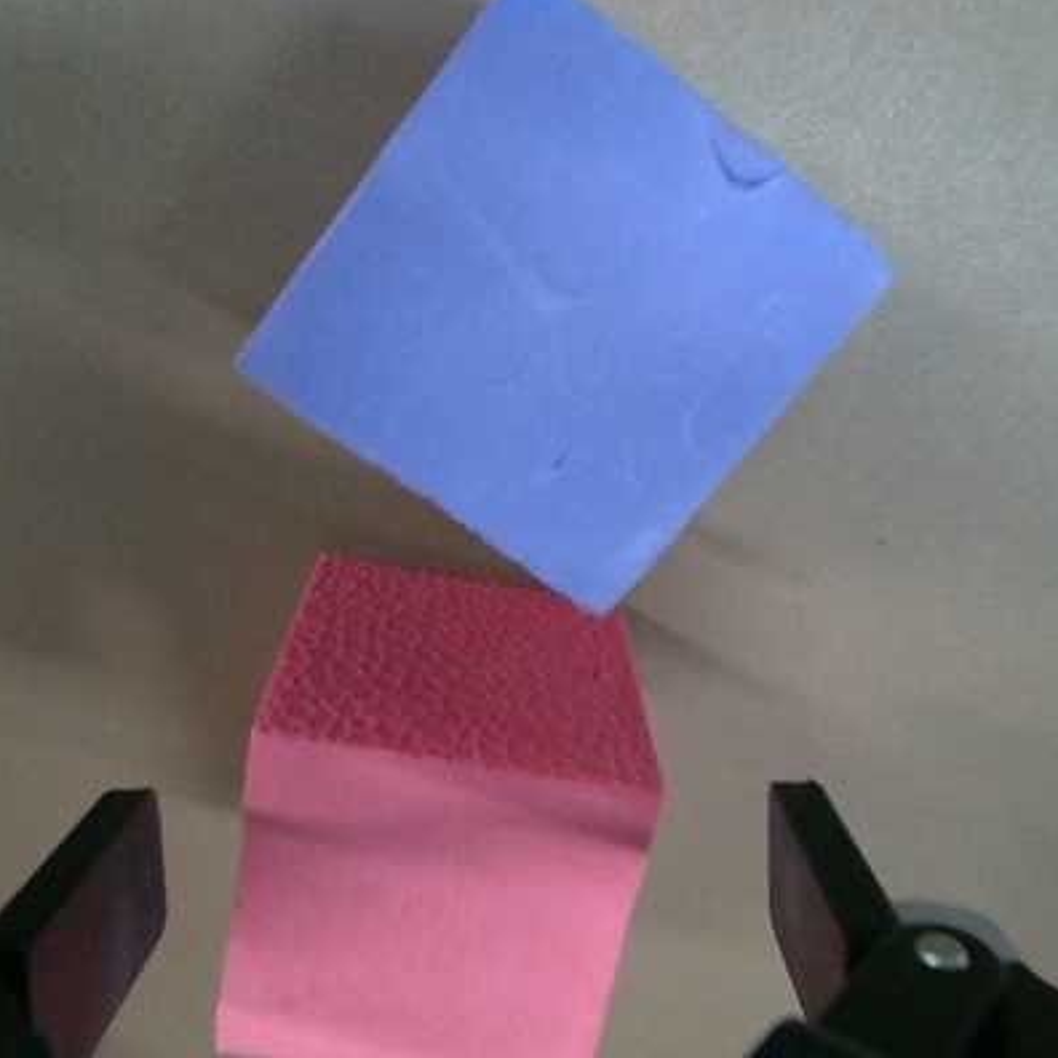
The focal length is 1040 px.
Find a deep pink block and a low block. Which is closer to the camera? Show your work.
Deep pink block: pixel (455, 789), depth ≈ 14.4 cm
Low block: pixel (573, 289), depth ≈ 12.3 cm
Comparison: 12.3 < 14.4
Closer: low block
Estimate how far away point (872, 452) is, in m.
0.192
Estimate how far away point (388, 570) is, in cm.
19.5
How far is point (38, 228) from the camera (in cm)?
17.7
